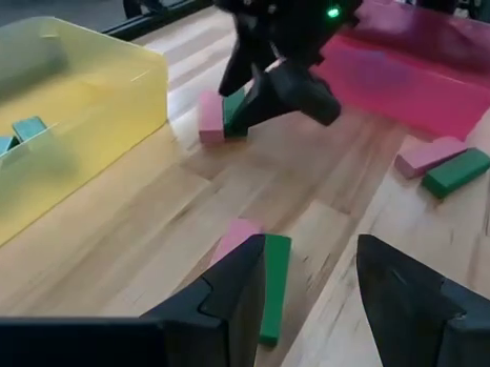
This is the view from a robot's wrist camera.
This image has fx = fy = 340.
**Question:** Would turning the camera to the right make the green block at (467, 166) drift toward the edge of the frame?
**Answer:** no

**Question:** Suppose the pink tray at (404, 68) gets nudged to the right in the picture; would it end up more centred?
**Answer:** no

